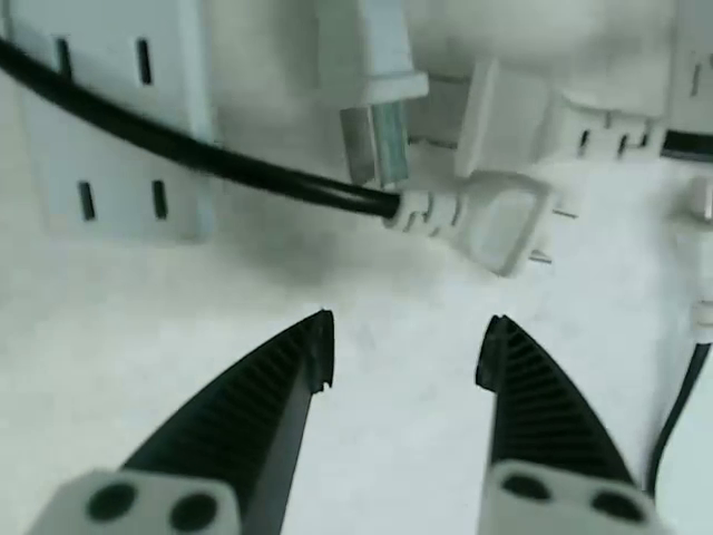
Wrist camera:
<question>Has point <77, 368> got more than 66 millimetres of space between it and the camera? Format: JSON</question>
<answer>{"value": true}</answer>
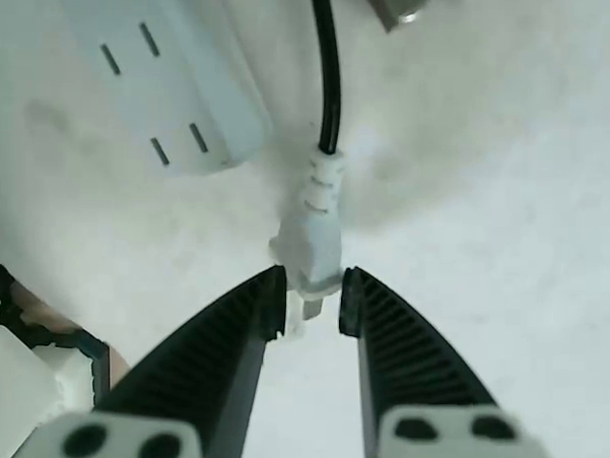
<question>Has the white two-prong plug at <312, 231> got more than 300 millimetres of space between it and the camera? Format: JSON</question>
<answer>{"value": false}</answer>
